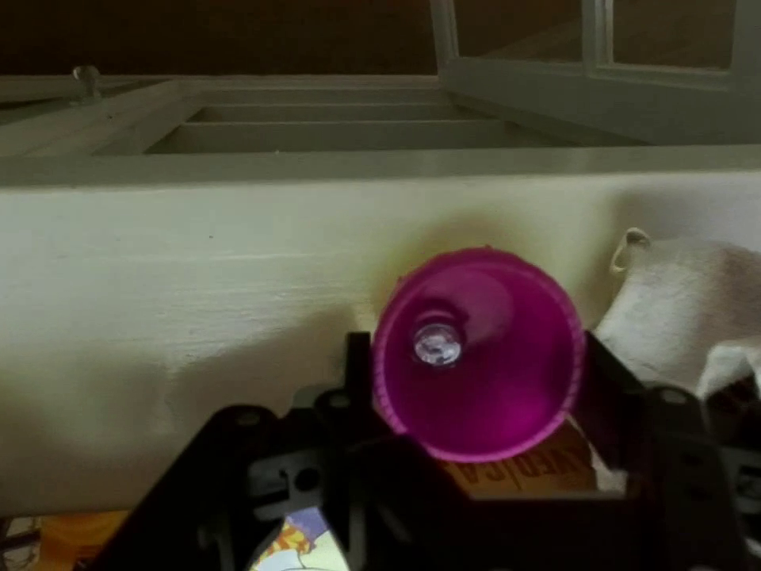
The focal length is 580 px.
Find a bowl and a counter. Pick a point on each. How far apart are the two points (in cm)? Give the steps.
Bowl: at (513, 381), depth: about 16.6 cm
Counter: at (91, 270), depth: about 21.9 cm
Difference across the image: about 14.9 cm
Depth difference = 21.9 - 16.6 = 5.3 cm
Distance = sqrt(difference across the image^2 + depth difference^2) = sqrt(14.9^2 + 5.3^2) = 15.8 cm
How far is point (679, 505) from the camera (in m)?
0.09
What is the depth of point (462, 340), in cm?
17.1
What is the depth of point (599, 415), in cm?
14.2
